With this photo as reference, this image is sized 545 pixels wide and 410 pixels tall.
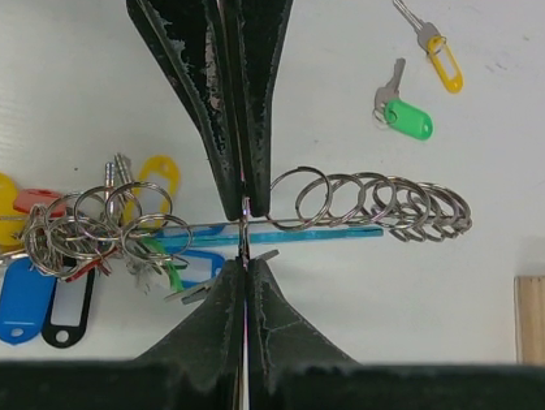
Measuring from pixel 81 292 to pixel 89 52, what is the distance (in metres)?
0.13

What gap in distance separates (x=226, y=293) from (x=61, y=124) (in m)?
0.19

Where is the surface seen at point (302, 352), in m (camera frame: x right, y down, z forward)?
(0.005, 0.024, 0.082)

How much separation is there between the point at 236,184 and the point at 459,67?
1.135 ft

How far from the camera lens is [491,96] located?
0.44m

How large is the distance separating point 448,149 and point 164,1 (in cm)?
33.9

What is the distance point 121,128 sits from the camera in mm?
281

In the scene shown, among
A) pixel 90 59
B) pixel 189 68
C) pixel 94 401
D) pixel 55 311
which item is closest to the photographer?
pixel 94 401

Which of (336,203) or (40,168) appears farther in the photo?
(336,203)

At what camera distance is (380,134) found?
0.37 metres

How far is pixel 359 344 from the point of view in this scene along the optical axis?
1.116ft

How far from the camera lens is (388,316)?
35.5 cm

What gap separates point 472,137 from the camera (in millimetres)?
420

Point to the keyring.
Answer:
(358, 203)

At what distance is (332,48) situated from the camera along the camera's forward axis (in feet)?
1.18

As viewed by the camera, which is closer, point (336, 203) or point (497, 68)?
point (336, 203)

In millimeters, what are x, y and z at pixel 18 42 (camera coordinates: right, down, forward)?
(-133, -85, 260)

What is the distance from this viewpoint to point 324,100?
1.154 ft
